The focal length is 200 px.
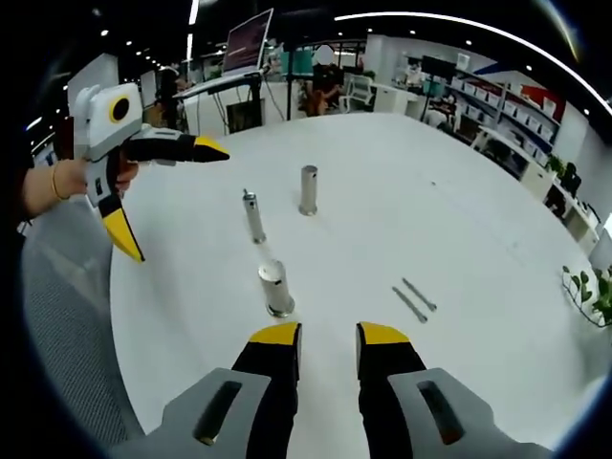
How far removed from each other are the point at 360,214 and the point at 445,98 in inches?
180.79

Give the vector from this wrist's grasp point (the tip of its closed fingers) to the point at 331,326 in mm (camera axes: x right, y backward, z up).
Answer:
(8, -46, -22)

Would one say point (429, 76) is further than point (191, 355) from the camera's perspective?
Yes

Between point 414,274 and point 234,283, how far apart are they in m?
0.20

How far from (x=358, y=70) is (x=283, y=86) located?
4.01m

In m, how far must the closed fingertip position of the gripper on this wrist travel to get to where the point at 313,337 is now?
0.05

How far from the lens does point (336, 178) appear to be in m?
0.34

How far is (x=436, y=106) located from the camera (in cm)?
296.8

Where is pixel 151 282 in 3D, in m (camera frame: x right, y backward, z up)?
(-0.202, -0.178, -0.059)

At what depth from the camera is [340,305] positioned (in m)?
0.19

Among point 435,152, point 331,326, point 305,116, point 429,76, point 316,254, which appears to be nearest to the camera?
point 331,326

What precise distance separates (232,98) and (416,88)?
356.4 cm

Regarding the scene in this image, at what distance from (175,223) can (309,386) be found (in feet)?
0.90

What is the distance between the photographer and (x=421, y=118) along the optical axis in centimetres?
297.4

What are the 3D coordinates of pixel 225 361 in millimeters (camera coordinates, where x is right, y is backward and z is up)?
(-82, -138, -112)

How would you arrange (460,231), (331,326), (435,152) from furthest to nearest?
(435,152) > (460,231) > (331,326)

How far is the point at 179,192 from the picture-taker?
0.30m

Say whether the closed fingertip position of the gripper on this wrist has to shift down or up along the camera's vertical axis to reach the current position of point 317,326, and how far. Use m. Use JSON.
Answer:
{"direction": "down", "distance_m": 0.022}

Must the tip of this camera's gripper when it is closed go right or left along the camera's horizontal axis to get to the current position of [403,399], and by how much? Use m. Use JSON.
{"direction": "right", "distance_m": 0.020}

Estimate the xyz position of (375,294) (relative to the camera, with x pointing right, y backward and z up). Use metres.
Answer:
(0.058, -0.196, -0.061)

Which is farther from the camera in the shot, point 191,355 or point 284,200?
point 284,200

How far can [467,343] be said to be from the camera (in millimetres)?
151

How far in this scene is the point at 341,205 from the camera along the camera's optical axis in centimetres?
29.0

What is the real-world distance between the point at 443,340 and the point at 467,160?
64.3 cm

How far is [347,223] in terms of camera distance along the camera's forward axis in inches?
10.43

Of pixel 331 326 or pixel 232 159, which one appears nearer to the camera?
pixel 331 326

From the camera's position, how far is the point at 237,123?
1841 millimetres
